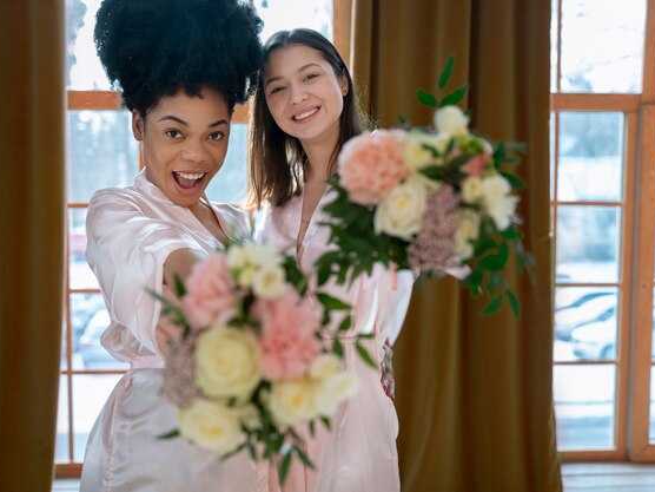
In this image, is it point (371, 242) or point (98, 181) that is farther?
point (98, 181)

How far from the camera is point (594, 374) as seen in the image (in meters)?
3.85

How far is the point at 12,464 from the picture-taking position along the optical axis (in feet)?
10.9

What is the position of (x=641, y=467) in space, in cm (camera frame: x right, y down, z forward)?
(156, 110, 376)

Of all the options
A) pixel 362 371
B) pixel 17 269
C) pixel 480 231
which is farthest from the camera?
pixel 17 269

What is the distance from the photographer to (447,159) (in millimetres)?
1020

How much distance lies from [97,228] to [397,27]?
2056mm

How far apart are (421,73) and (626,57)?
1153 mm

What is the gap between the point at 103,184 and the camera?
3.59 metres

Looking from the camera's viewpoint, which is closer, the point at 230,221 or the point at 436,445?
the point at 230,221

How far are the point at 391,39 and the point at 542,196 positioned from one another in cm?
96

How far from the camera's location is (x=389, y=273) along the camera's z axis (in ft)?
5.95

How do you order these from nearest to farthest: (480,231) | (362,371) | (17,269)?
1. (480,231)
2. (362,371)
3. (17,269)

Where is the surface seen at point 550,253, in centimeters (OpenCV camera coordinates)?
(100, 3, 339)

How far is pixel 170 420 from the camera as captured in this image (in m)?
1.60

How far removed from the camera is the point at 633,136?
146 inches

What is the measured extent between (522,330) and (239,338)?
2.80 metres

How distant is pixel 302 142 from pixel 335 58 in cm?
23

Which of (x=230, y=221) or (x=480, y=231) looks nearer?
(x=480, y=231)

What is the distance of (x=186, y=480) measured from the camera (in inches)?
62.0

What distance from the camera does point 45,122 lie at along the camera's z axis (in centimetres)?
320

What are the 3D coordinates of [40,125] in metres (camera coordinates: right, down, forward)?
(-1.20, -0.50, 3.20)

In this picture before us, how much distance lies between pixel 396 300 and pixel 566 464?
92.5 inches
